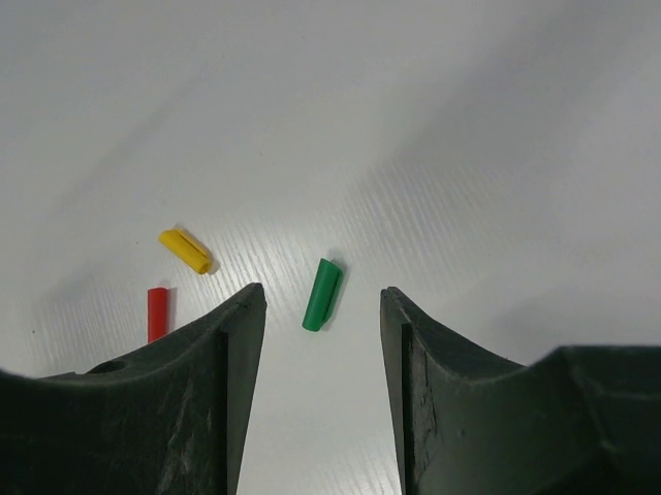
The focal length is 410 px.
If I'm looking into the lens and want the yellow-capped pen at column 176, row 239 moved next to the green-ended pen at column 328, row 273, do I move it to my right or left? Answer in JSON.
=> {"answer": "left"}
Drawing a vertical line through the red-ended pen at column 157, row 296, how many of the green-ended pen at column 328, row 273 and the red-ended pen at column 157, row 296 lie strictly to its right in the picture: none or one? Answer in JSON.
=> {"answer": "one"}
